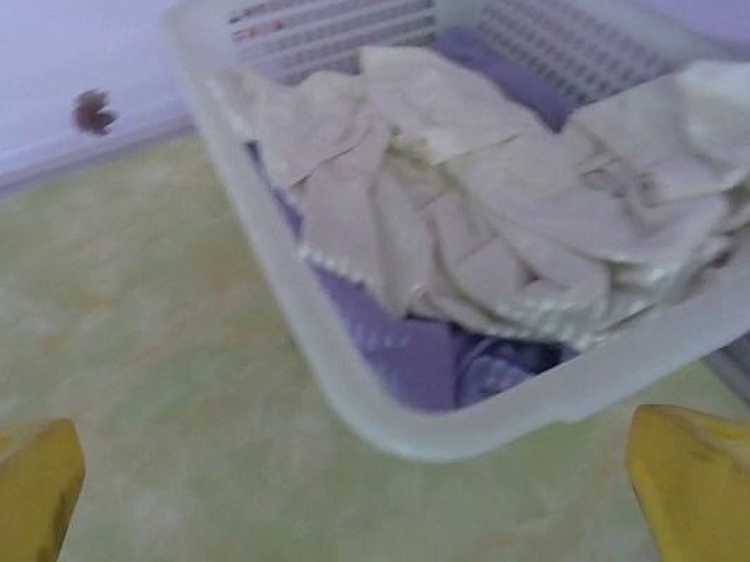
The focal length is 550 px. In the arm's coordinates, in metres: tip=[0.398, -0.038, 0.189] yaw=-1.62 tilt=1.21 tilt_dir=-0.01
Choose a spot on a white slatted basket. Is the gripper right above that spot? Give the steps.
White slatted basket: at (222, 128)
Spot straight below the gripper: below the picture
Offset right in the picture ≈ -0.068 m
Offset up in the picture ≈ 0.188 m
Picture right, in the arm's axes = (cos(yaw), sin(yaw)) = (cos(-1.62), sin(-1.62)) = (-0.049, -0.999)
Picture up, in the arm's axes = (-sin(yaw), cos(yaw)) = (0.999, -0.049)
Move = offset right * picture right + offset up * picture up = -0.068 * (-0.049, -0.999) + 0.188 * (0.999, -0.049) = (0.191, 0.059) m
Goal = tip + move = (0.398, -0.038) + (0.191, 0.059) = (0.589, 0.021) m
Distance to move = sqrt(0.191^2 + 0.059^2) = 0.200 m
Lined up (within 0.02 m)? 0.200 >= 0.02, so no
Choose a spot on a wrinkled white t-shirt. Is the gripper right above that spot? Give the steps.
Wrinkled white t-shirt: at (451, 210)
Spot straight below the gripper: below the picture
Offset right in the picture ≈ 0.047 m
Offset up in the picture ≈ 0.187 m
Picture right, in the arm's axes = (cos(yaw), sin(yaw)) = (cos(-1.62), sin(-1.62)) = (-0.049, -0.999)
Picture up, in the arm's axes = (-sin(yaw), cos(yaw)) = (0.999, -0.049)
Move = offset right * picture right + offset up * picture up = 0.047 * (-0.049, -0.999) + 0.187 * (0.999, -0.049) = (0.185, -0.056) m
Goal = tip + move = (0.398, -0.038) + (0.185, -0.056) = (0.583, -0.094) m
Distance to move = sqrt(0.185^2 + (-0.056)^2) = 0.193 m
Lined up (within 0.02 m)? 0.193 >= 0.02, so no
